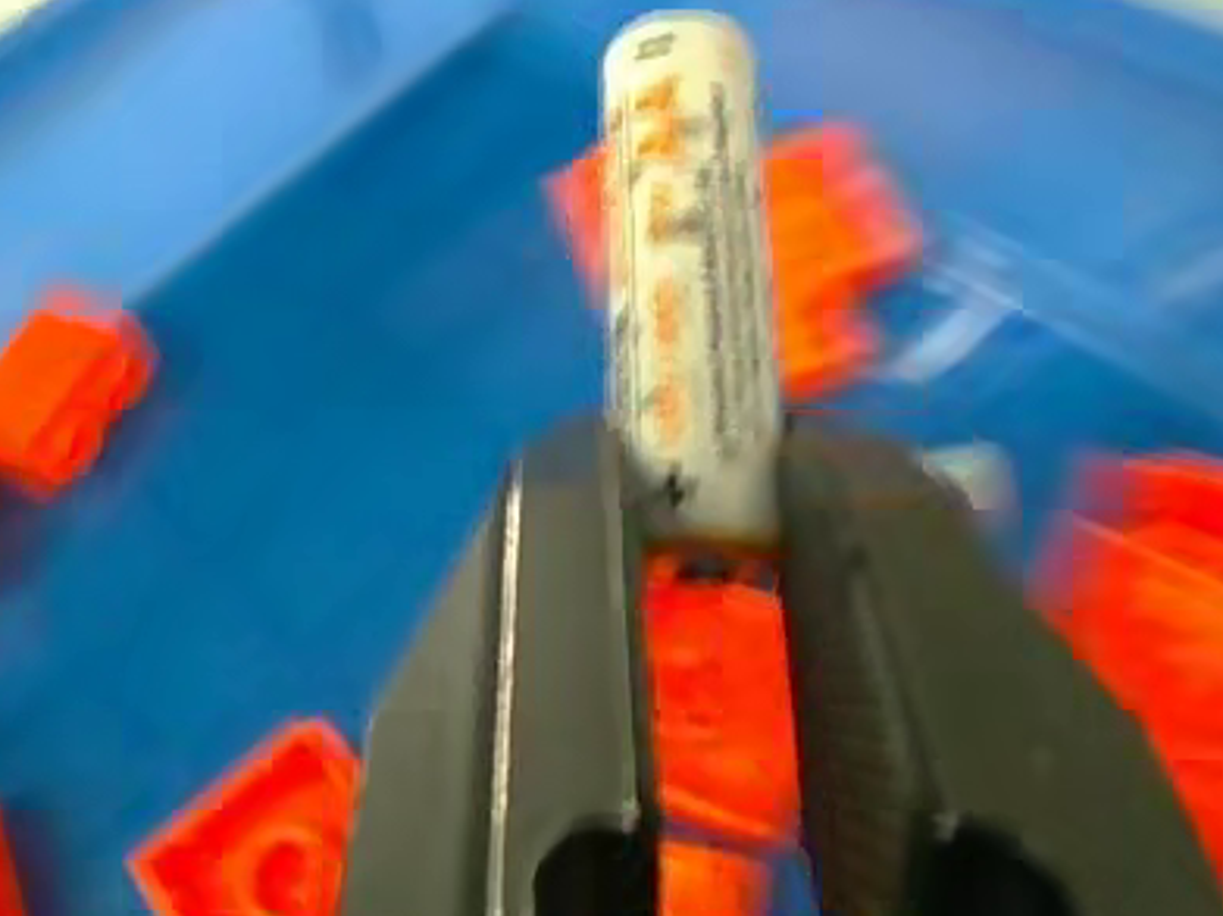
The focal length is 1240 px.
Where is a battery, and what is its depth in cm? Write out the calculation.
Pixel: (692, 382)
Edge pixels: (606, 284), (769, 278)
Apparent span = sqrt((769 - 606)^2 + (284 - 278)^2) = 163 px
Physical span ≈ 1.3 cm
Distance from the camera = focal length * physical span / apparent span = 1240 * 1.3 / 163 = 9.9 cm
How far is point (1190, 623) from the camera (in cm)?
14.7
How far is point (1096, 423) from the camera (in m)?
0.184
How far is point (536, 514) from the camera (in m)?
0.081
